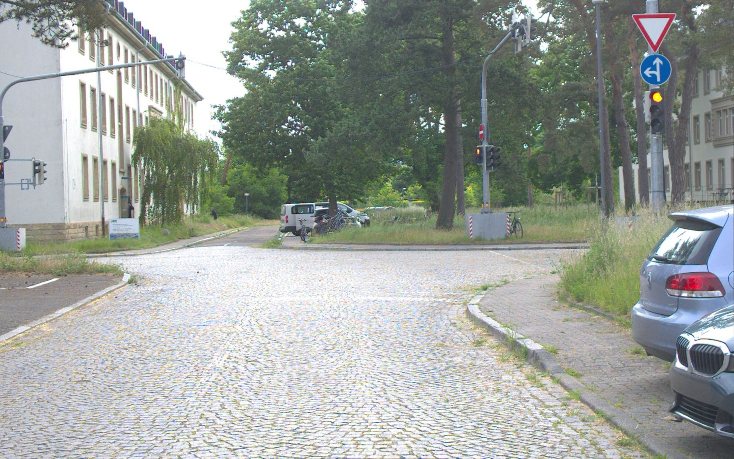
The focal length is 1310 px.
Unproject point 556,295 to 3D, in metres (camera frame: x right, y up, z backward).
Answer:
(3.00, -1.09, -20.46)

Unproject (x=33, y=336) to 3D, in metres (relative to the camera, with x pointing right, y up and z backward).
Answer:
(-4.45, -1.49, -17.63)

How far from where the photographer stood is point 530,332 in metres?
14.5

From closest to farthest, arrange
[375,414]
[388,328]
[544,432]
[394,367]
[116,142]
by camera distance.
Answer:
[544,432] < [375,414] < [394,367] < [388,328] < [116,142]

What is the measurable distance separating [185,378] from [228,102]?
181 feet

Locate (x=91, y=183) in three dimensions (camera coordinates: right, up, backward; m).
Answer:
(-12.70, 1.91, -60.95)

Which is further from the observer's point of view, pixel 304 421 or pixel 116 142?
pixel 116 142

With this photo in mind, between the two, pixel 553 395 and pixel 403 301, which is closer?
pixel 553 395

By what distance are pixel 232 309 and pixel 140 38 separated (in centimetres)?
6004

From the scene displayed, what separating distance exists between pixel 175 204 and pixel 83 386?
6722cm

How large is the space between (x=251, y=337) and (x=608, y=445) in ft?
24.0

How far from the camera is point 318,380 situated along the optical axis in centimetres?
1159

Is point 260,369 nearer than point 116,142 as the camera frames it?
Yes

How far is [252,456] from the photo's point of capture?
8089 mm

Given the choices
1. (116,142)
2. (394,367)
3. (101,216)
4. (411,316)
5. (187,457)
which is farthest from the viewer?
(116,142)

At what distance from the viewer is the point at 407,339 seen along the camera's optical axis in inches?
598

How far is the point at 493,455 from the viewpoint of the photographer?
822 centimetres

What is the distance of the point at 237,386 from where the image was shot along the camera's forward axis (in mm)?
11379

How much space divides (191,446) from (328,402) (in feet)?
6.42

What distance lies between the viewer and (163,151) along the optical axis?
75.7m

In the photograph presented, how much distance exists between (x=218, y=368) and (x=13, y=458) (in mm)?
4416

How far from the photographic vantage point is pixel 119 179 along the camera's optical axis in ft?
227

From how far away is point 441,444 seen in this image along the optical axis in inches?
334
